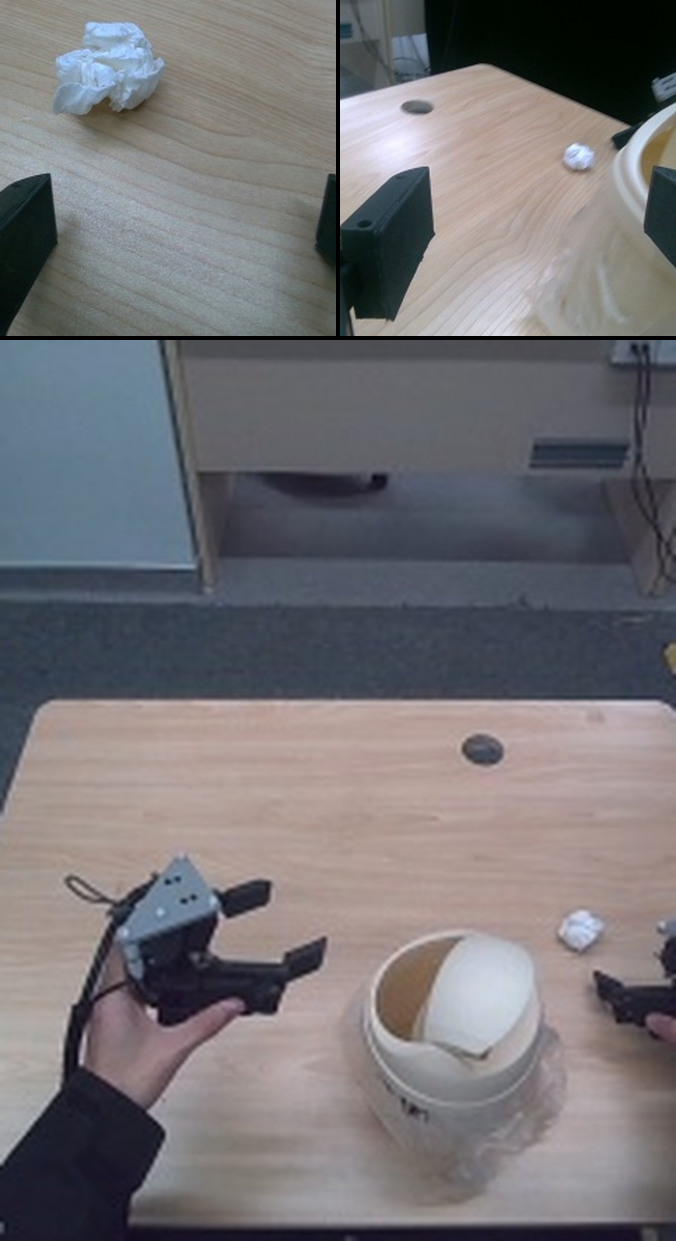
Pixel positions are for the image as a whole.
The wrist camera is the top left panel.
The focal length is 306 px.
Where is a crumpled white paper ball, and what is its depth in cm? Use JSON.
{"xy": [107, 66], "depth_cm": 10.4}
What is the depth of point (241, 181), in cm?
11.0
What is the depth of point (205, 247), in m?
0.100
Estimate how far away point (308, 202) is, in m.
0.106
